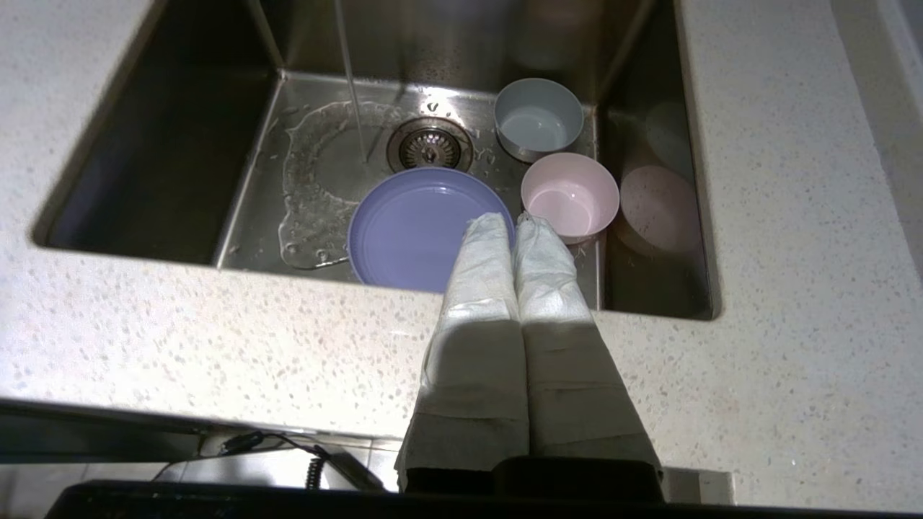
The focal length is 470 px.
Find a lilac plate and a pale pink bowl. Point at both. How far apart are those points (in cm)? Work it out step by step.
Lilac plate: at (414, 226), depth ≈ 58.2 cm
Pale pink bowl: at (570, 197), depth ≈ 60.4 cm
Difference in the image plane ≈ 20.4 cm
Depth difference = 60.4 - 58.2 = 2.2 cm
Straight-line distance = sqrt(difference in the image plane^2 + depth difference^2) = sqrt(20.4^2 + 2.2^2) = 20.5 cm
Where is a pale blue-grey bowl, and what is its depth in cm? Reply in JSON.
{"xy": [539, 119], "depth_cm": 65.3}
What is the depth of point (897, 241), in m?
0.35
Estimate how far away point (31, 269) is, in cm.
31.2
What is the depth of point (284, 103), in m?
0.66
